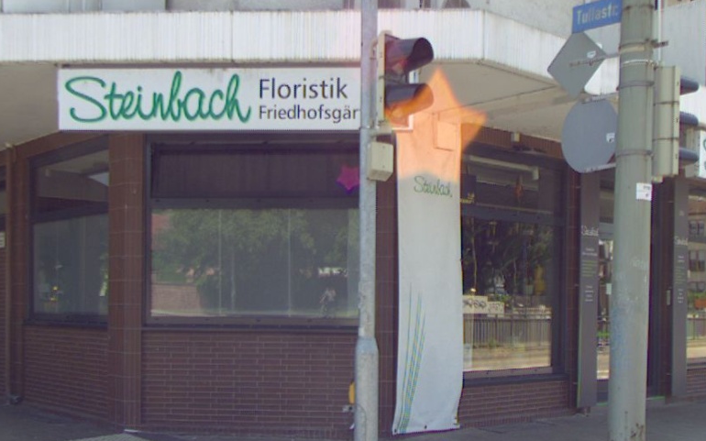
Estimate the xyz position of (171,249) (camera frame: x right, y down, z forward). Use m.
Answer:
(-1.93, 0.30, 9.64)

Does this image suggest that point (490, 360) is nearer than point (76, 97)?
No

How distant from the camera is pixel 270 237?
966 cm

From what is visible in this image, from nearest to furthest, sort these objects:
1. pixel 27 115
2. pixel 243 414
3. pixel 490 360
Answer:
pixel 243 414 → pixel 27 115 → pixel 490 360

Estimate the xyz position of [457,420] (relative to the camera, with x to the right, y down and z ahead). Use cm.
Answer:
(114, 210, 981)

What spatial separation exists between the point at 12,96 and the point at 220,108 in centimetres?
278

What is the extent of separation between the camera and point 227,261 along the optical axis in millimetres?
9636

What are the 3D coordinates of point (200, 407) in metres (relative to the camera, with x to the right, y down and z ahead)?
(-1.60, 1.87, 9.32)

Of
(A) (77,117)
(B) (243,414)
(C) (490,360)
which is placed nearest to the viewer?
(A) (77,117)

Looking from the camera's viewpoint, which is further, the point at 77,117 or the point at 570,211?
the point at 570,211

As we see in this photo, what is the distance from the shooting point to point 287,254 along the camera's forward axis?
9.60 m

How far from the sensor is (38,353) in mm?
11064

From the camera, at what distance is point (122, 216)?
9.56 meters

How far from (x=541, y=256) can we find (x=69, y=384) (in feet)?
19.6

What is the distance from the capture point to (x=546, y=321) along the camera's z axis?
11449 millimetres

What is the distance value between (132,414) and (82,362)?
1218 millimetres

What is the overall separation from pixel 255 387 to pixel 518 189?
583 centimetres

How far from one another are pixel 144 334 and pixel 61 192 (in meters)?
8.44

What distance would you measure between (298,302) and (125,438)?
2218mm

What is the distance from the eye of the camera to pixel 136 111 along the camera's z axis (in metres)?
7.73

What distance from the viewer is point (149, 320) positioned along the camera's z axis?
9467 millimetres

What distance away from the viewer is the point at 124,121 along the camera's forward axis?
773cm

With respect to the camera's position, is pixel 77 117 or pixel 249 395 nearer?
pixel 77 117
